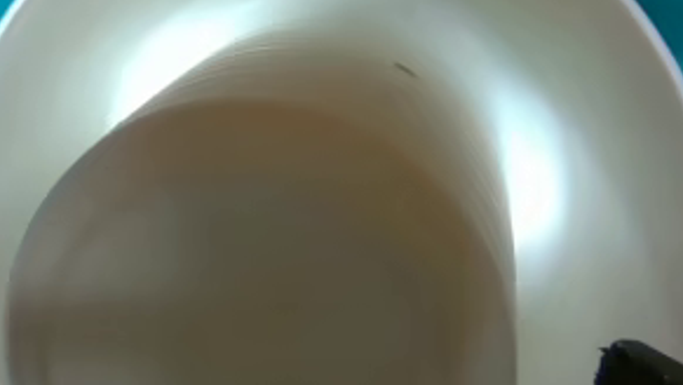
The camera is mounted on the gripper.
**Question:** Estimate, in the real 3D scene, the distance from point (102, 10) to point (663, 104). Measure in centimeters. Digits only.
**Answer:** 9.0

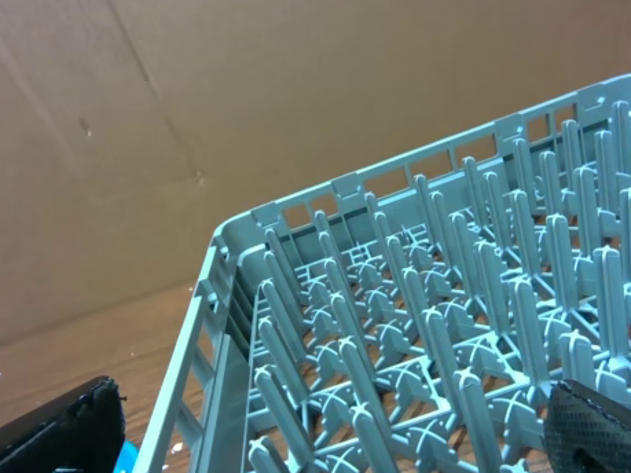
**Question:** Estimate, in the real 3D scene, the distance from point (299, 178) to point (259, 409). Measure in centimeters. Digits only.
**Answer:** 33.2

